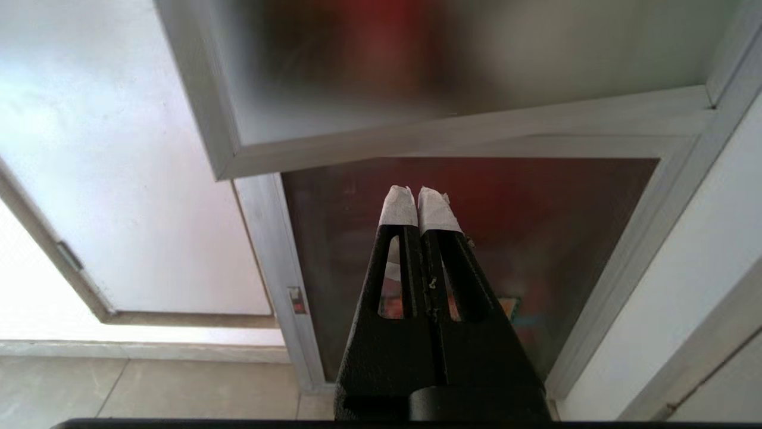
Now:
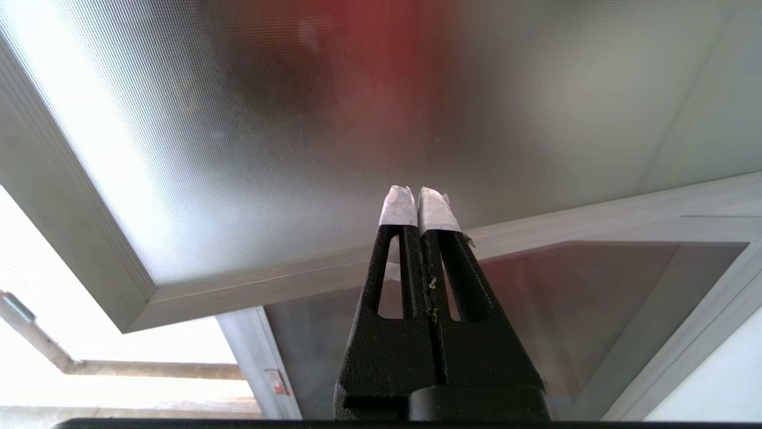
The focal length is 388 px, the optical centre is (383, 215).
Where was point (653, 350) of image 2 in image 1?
[603, 264]
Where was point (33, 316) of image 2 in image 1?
[80, 266]
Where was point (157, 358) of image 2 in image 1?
[183, 308]
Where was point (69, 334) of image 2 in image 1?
[108, 284]
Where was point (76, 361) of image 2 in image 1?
[112, 312]
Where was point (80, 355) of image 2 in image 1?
[116, 305]
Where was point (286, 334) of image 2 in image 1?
[307, 250]
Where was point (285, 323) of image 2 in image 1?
[306, 238]
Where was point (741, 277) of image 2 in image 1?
[659, 191]
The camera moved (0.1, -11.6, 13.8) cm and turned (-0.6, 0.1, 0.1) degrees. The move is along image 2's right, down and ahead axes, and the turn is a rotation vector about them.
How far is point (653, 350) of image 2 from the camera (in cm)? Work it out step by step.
Match in image 1: (603, 264)
Lens distortion: small
Corrected for the turn = (603, 264) rotated by (0.6, -0.1, -0.1) degrees = (602, 259)
Shift in y = 259 - 350 = -91 px
Pixels from centre = 259 - 215 = 44 px
Depth = (focal length * move down - pixels from centre * move ahead) / shift = (388 * (-11.6) - 44 * 13.8) / (-91) = (-4500.8 - 607.2) / (-91) = -5108 / (-91) = 56.1 cm
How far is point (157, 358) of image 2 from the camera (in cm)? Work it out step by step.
Match in image 1: (183, 308)
Lens distortion: small
Corrected for the turn = (183, 308) rotated by (0.6, -0.1, -0.1) degrees = (183, 304)
Shift in y = 304 - 358 = -54 px
Pixels from centre = 304 - 215 = 89 px
Depth = (focal length * move down - pixels from centre * move ahead) / shift = (388 * (-11.6) - 89 * 13.8) / (-54) = (-4500.8 - 1228.2) / (-54) = -5729 / (-54) = 106.1 cm
